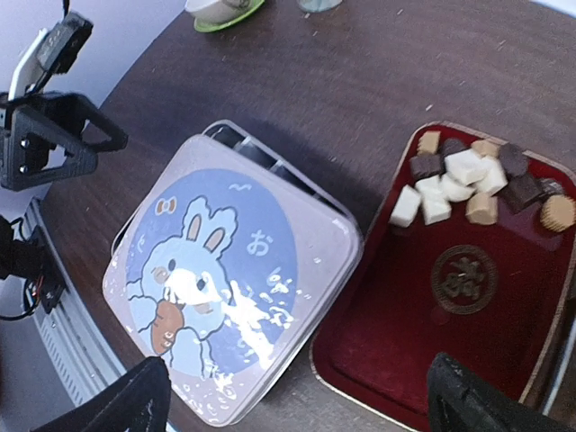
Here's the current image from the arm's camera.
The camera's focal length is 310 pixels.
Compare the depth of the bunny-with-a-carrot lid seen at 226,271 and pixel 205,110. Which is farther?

pixel 205,110

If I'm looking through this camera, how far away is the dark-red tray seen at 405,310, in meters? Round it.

0.22 meters

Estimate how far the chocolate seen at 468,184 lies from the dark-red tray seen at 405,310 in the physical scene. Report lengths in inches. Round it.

4 inches

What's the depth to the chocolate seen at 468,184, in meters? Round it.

0.21 meters

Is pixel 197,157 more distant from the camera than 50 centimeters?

no

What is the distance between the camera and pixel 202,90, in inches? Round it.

16 inches

